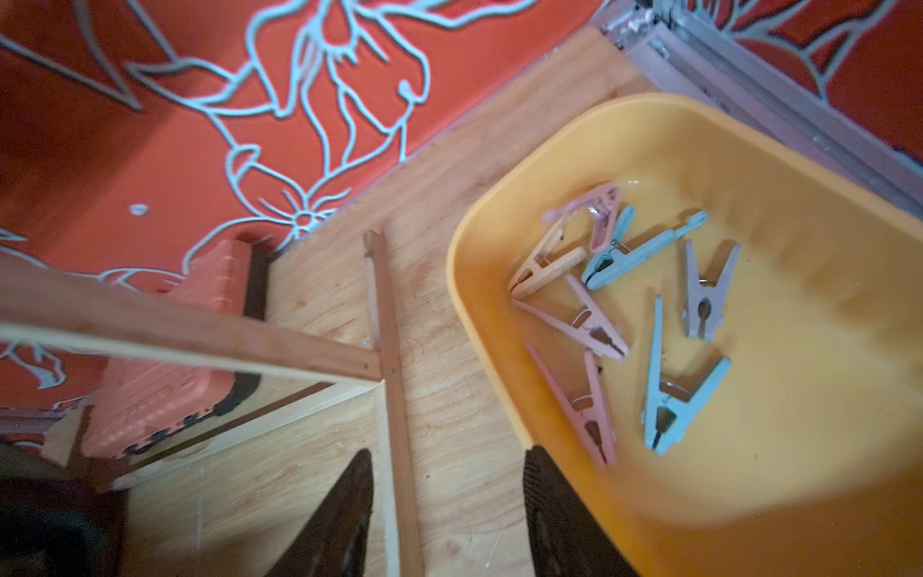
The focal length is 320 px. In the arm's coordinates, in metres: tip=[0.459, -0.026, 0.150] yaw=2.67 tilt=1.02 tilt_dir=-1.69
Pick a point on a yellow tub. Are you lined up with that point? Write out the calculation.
Yellow tub: at (800, 400)
Spot straight below the gripper: (557, 460)
Offset right in the image: about 0.120 m
Offset up in the image: about 0.027 m
Image right, in the arm's axes = (cos(yaw), sin(yaw)) = (cos(2.67), sin(2.67)) = (-0.891, 0.454)
Image up, in the arm's axes = (-sin(yaw), cos(yaw)) = (-0.454, -0.891)
Move = offset right * image right + offset up * image up = 0.120 * (-0.891, 0.454) + 0.027 * (-0.454, -0.891) = (-0.119, 0.030) m
New position = tip + move = (0.459, -0.026) + (-0.119, 0.030) = (0.340, 0.004) m
Length of the move = sqrt((-0.119)^2 + 0.030^2) = 0.123 m
Lined up (within 0.02 m)? 0.123 >= 0.02, so no
